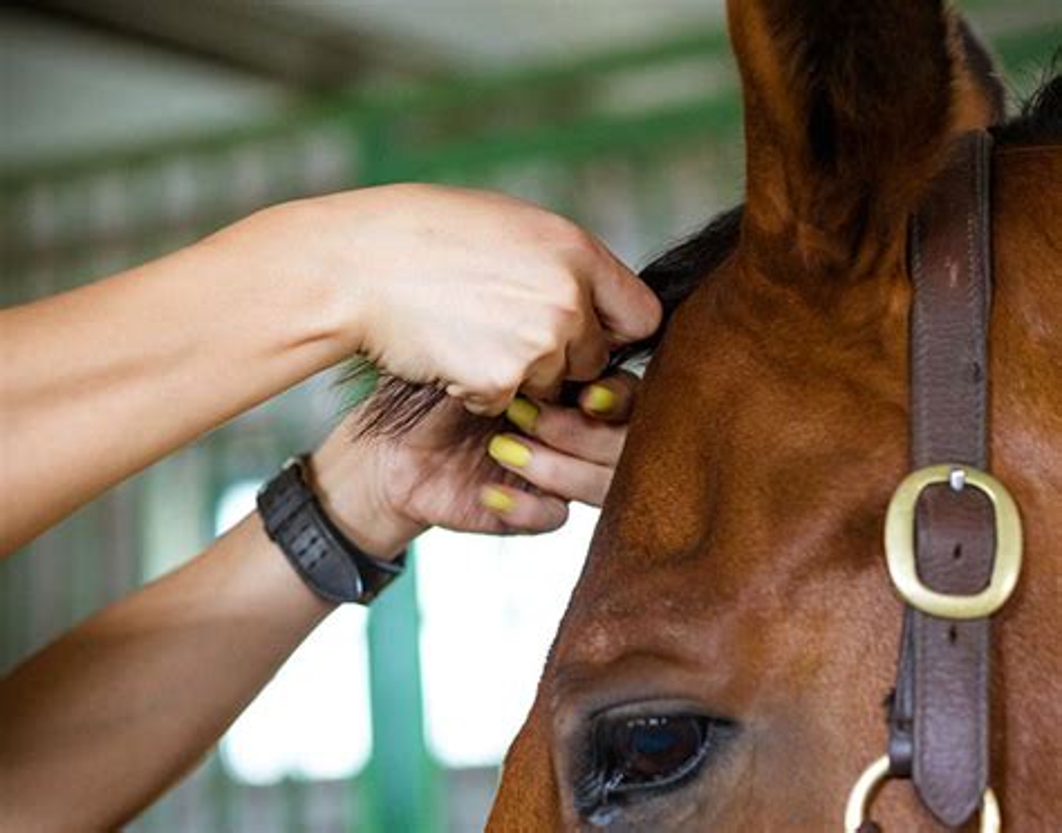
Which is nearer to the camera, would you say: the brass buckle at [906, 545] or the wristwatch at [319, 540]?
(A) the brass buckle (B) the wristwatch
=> A
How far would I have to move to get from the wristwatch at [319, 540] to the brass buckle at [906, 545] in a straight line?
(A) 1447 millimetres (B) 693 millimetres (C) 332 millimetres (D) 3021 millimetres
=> C
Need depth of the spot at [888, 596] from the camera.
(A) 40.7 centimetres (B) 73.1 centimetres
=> B
